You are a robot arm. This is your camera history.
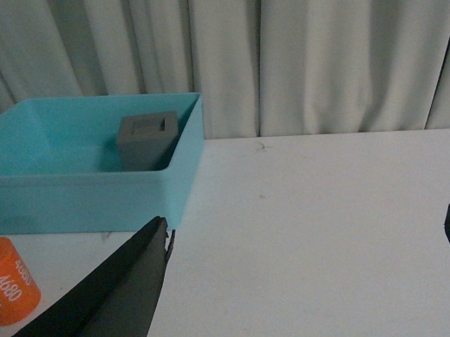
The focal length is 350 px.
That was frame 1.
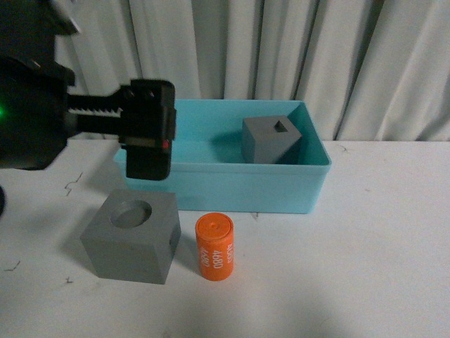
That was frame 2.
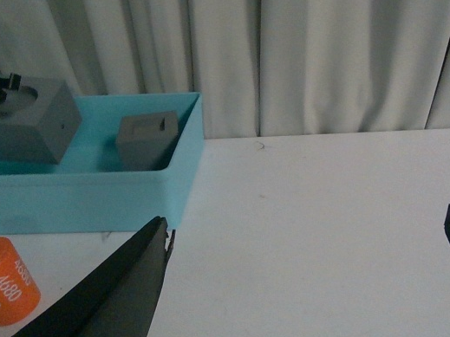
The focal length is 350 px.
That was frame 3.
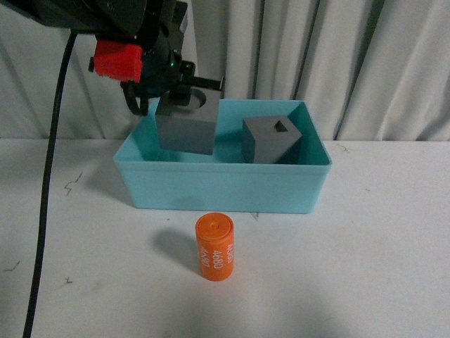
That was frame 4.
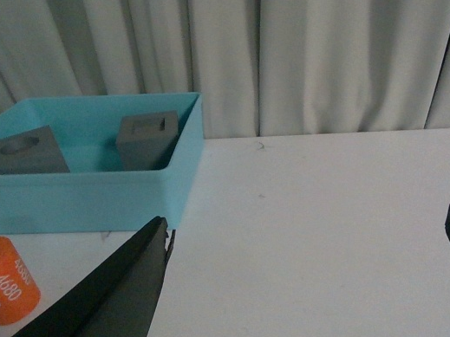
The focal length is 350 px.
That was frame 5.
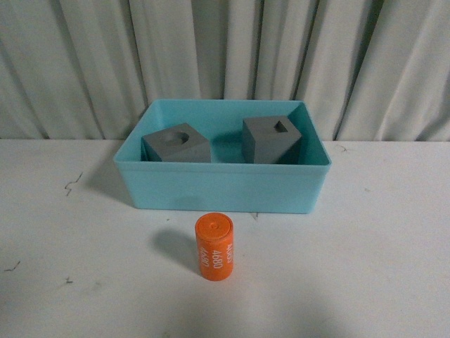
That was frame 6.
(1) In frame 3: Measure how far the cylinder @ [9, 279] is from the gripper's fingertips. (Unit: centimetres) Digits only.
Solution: 36.4
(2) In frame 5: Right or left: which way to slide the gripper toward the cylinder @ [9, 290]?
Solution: left
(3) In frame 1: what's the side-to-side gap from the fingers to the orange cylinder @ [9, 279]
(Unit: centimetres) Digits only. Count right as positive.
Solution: -25.7
